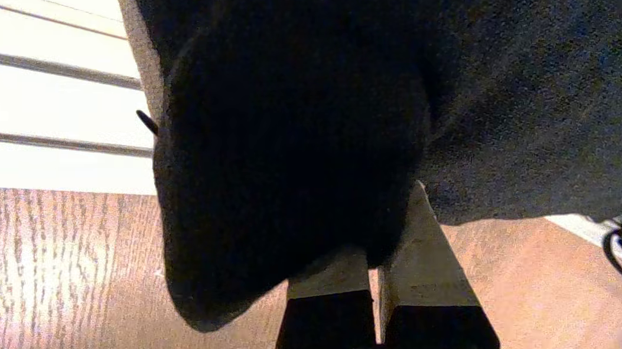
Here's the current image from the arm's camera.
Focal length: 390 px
### checking depth order, the spot at (146, 261) or the spot at (240, 343) nearer the camera?
spot at (146, 261)

### checking depth order, the spot at (39, 272) or the spot at (525, 260) nearer the camera?
spot at (39, 272)

### checking depth order, the spot at (485, 283) or the spot at (65, 12) nearer the camera?
spot at (65, 12)

### camera to the spot at (51, 134) distance pls
(in millimeters) Digits only.
217

